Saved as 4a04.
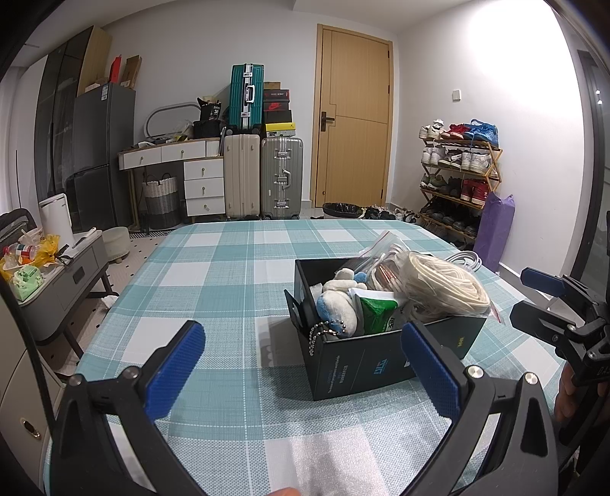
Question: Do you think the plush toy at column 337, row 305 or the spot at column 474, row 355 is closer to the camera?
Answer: The plush toy at column 337, row 305

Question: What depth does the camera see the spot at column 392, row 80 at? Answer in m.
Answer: 2.05 meters

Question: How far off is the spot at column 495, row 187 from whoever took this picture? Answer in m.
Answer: 1.15 meters

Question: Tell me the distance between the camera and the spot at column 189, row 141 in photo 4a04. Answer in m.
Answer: 1.58 meters

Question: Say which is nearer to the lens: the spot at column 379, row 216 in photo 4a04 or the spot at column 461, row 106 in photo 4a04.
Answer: The spot at column 461, row 106 in photo 4a04

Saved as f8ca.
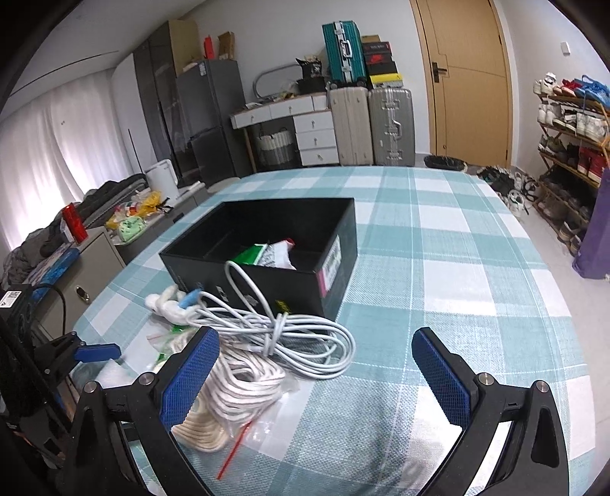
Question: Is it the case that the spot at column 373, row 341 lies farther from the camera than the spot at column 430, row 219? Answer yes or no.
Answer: No

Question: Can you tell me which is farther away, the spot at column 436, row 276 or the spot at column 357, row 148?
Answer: The spot at column 357, row 148

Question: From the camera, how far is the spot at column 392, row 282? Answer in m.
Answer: 0.23 meters

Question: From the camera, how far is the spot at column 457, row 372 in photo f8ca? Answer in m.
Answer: 0.07 meters

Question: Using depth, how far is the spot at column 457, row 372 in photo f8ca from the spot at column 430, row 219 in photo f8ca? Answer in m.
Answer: 0.30 meters

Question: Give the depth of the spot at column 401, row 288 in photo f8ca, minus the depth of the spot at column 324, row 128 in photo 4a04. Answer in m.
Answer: -1.99 meters

